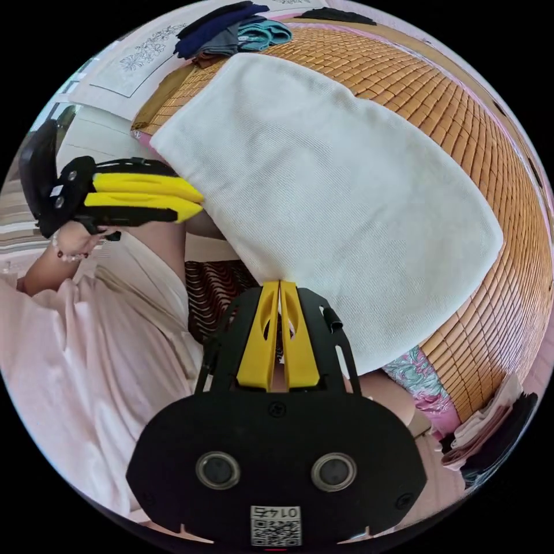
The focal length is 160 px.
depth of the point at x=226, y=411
4.3 cm.

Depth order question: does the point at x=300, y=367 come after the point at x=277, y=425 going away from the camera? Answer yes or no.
Yes.

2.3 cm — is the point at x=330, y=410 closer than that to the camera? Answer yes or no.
No.

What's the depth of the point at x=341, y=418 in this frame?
4.0 cm.

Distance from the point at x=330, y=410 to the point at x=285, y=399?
1.6 cm.

